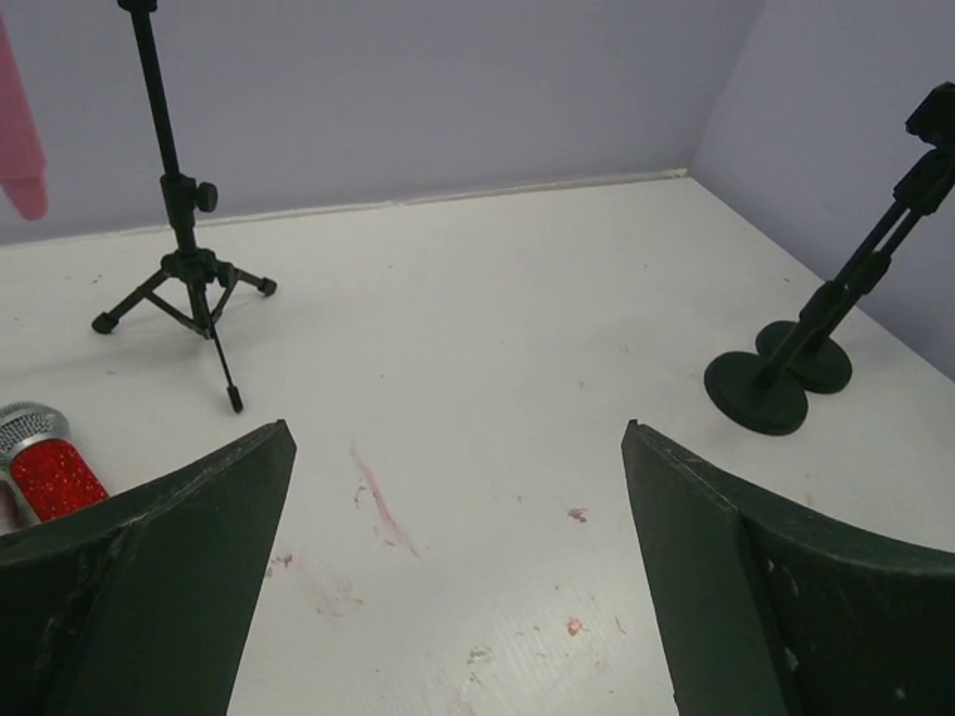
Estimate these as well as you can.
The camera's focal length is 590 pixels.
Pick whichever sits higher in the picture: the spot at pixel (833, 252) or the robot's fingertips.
The spot at pixel (833, 252)
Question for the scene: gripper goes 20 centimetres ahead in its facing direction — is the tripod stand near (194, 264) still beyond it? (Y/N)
Y
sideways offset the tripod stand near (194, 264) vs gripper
Left: 223 millimetres
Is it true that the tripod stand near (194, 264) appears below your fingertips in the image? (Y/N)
N
